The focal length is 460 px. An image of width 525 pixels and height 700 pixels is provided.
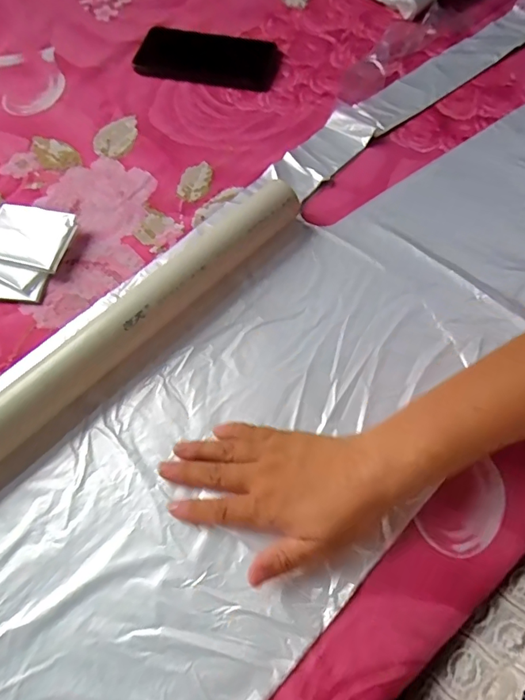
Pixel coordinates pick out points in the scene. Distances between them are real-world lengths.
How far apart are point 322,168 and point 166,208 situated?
0.162 m

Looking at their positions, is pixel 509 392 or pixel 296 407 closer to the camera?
pixel 509 392

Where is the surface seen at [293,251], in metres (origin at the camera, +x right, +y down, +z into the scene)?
(0.029, -0.091, 0.420)

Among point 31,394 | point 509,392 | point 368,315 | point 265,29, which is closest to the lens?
point 509,392

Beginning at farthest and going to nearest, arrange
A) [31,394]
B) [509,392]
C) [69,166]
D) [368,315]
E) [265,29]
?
[265,29] → [69,166] → [368,315] → [31,394] → [509,392]

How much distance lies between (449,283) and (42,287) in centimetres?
36.0

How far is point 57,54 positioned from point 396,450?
0.596m

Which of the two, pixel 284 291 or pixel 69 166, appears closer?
pixel 284 291

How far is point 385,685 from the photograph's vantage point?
0.937ft

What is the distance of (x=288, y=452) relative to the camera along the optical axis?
1.018 ft

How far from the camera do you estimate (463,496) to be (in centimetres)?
32.6

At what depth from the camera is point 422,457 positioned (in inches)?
10.94

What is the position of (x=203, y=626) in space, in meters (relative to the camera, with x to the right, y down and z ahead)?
(-0.038, 0.180, 0.296)

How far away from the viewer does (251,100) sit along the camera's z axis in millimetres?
509

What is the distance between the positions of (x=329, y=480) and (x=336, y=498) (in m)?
0.011

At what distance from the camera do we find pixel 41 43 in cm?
55.7

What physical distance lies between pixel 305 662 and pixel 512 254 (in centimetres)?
36.7

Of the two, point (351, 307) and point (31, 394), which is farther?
point (351, 307)

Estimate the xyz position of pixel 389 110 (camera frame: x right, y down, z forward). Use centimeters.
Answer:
(13.6, -25.7, 48.9)

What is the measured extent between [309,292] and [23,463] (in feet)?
0.871

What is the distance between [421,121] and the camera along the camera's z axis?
0.483 metres

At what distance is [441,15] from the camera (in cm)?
54.1

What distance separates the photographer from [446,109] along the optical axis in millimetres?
490
